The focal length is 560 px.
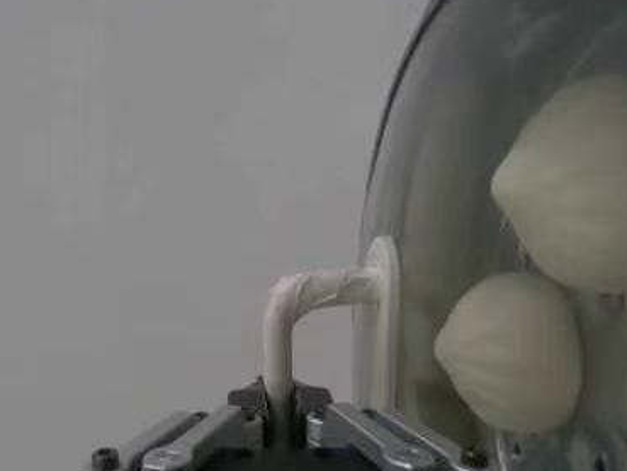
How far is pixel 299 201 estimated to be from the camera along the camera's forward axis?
50.8 centimetres

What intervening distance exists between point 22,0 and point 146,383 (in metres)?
0.371

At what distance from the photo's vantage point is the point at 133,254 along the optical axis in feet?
1.586

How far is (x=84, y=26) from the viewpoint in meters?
0.503

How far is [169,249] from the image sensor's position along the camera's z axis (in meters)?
0.488

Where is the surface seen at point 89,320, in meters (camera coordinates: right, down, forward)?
(-0.199, 0.075, 0.471)

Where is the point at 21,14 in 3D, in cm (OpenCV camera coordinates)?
(-27.1, -20.5, 49.7)

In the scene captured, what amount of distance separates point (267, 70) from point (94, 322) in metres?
0.276

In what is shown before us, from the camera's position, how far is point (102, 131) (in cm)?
49.3

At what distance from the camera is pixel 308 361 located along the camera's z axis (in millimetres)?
503

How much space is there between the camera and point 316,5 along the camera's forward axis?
533 millimetres

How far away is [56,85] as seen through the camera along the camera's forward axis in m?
0.492

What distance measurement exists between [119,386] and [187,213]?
6.48 inches

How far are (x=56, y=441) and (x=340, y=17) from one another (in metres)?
0.459

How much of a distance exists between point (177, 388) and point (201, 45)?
0.312 metres

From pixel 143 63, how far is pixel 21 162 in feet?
0.469

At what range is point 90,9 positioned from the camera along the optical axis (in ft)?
1.661

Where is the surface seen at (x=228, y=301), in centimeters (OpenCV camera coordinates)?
(-7.6, 5.9, 49.0)

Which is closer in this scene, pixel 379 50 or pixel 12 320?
pixel 12 320
